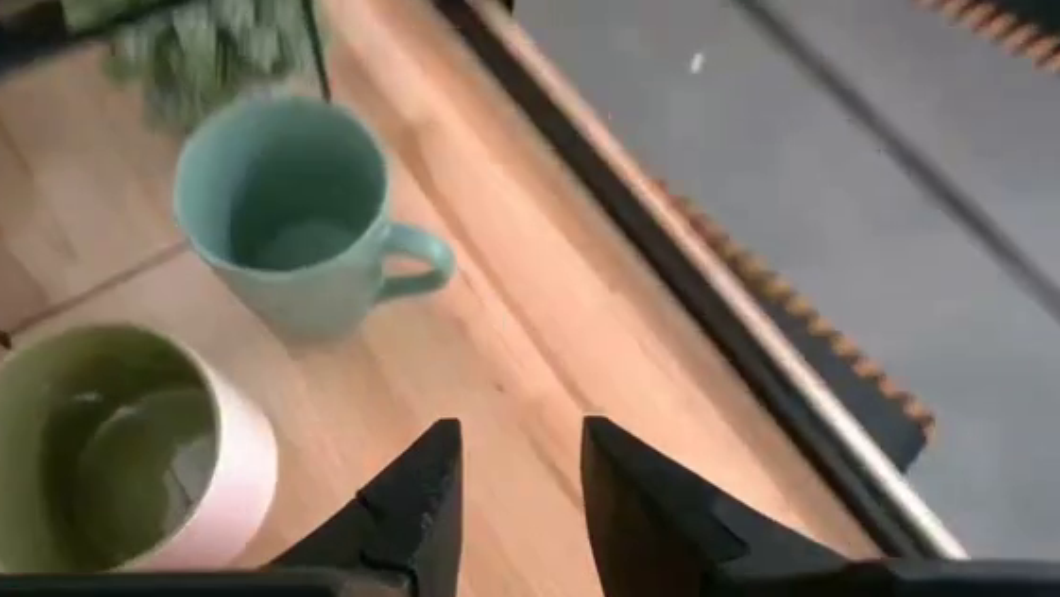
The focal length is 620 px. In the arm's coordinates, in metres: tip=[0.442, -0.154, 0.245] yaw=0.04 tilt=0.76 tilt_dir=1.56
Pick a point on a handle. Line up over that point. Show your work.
Handle: at (409, 242)
Going straight down, the gripper lands at: (465, 547)
Gap right in the image ≈ -0.030 m
Gap up in the image ≈ 0.113 m
Image right, in the arm's axes = (cos(yaw), sin(yaw)) = (cos(0.04), sin(0.04)) = (0.999, 0.040)
Image up, in the arm's axes = (-sin(yaw), cos(yaw)) = (-0.040, 0.999)
Move = gap right · image right + gap up · image up = -0.030 · (0.999, 0.040) + 0.113 · (-0.040, 0.999) = (-0.034, 0.112) m
New position = tip + move = (0.442, -0.154) + (-0.034, 0.112) = (0.408, -0.042) m
Distance to move = √((-0.034)² + 0.112²) = 0.117 m
Lined up to begin with (within 0.02 m)? 0.117 ≥ 0.02, so no
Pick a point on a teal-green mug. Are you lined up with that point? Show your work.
Teal-green mug: at (282, 174)
Going straight down, the gripper lands at: (465, 547)
Gap right in the image ≈ -0.094 m
Gap up in the image ≈ 0.161 m
Image right, in the arm's axes = (cos(yaw), sin(yaw)) = (cos(0.04), sin(0.04)) = (0.999, 0.040)
Image up, in the arm's axes = (-sin(yaw), cos(yaw)) = (-0.040, 0.999)
Move = gap right · image right + gap up · image up = -0.094 · (0.999, 0.040) + 0.161 · (-0.040, 0.999) = (-0.100, 0.157) m
New position = tip + move = (0.442, -0.154) + (-0.100, 0.157) = (0.342, 0.003) m
Distance to move = √((-0.100)² + 0.157²) = 0.186 m
Lined up (within 0.02 m)? 0.186 ≥ 0.02, so no
